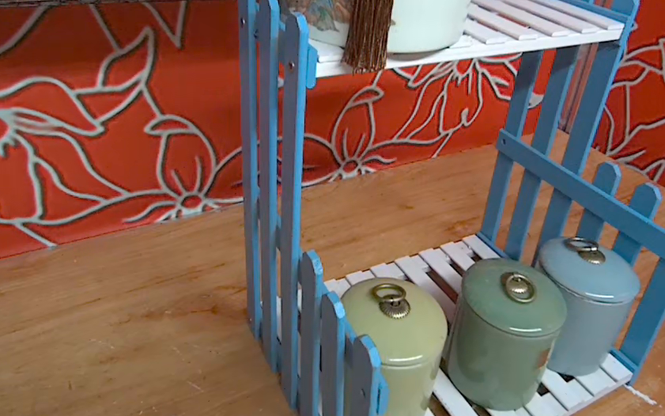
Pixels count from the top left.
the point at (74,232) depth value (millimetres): 603
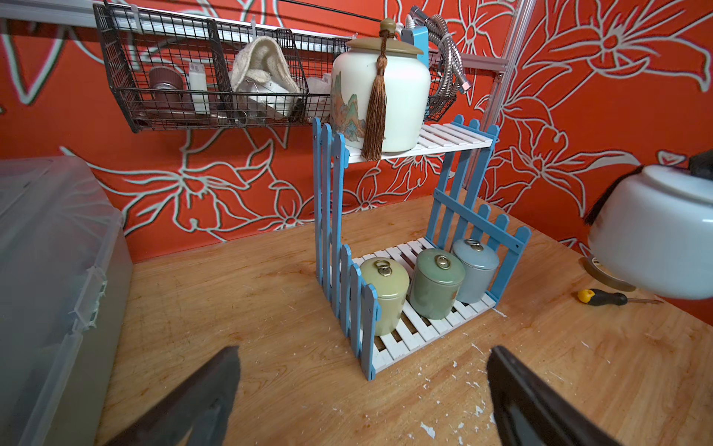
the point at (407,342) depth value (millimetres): 391
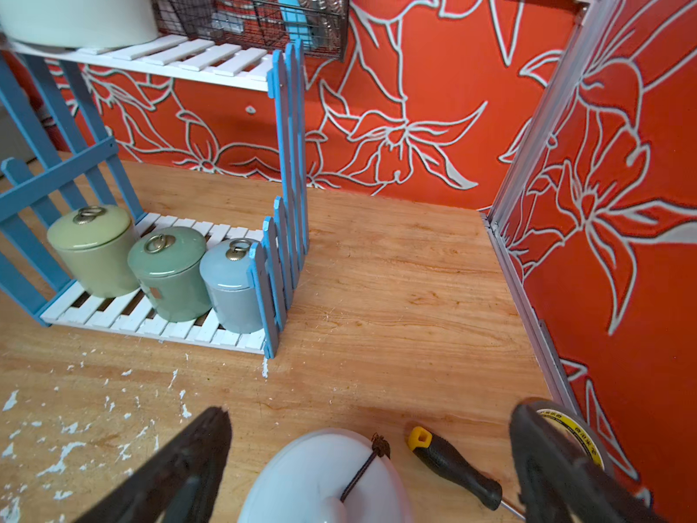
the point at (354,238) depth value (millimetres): 563
